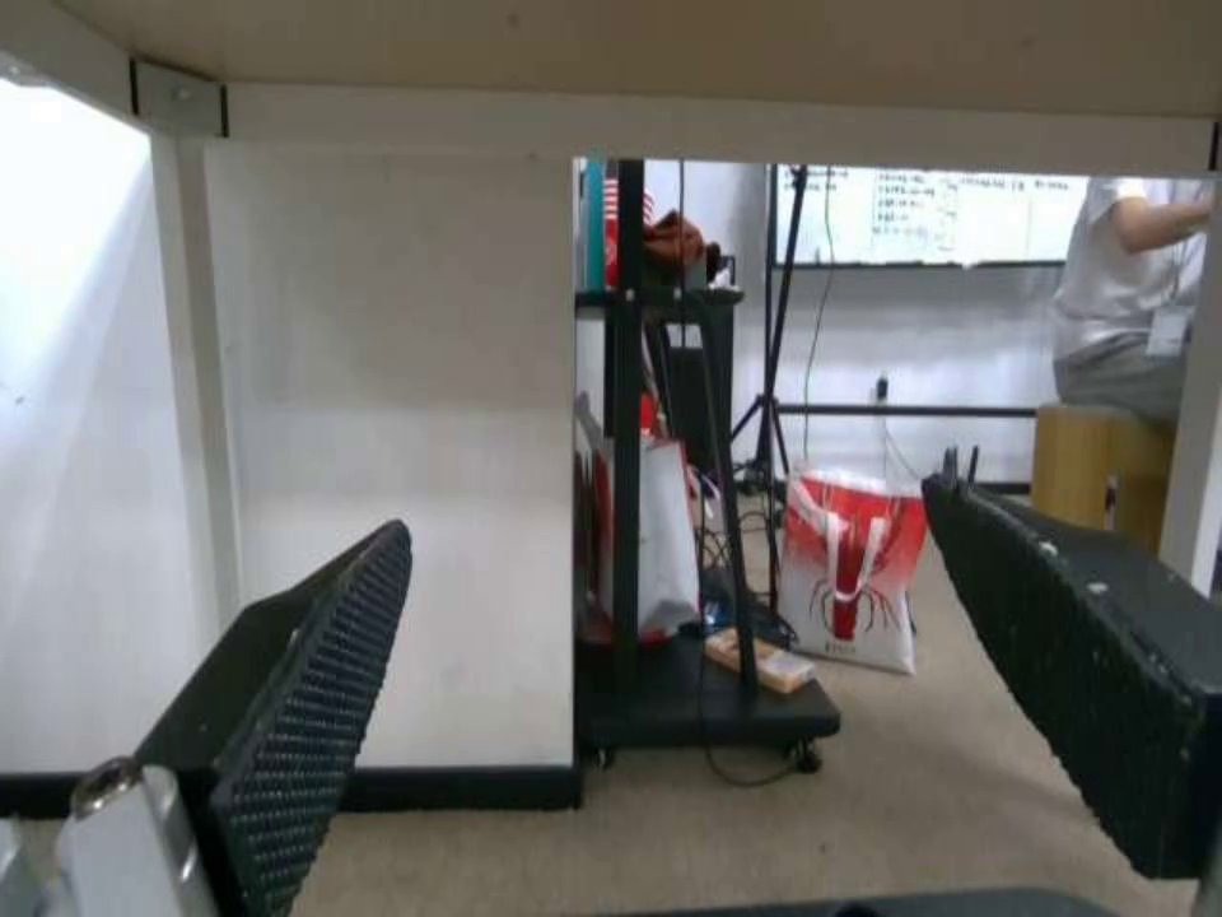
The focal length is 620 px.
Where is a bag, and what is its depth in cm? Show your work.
Position in the image: (854, 533)
Opposite edges: (782, 564), (910, 576)
Size in pixels = √((910 − 782)² + (576 − 564)²) = 129 px
Physical size ≈ 25.6 cm
Distance from the camera = focal length × physical size ÷ size in pixels = 620 × 25.6 ÷ 129 = 123.0 cm
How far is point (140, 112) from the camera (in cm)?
59.0
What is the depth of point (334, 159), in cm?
75.8
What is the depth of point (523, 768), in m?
0.875
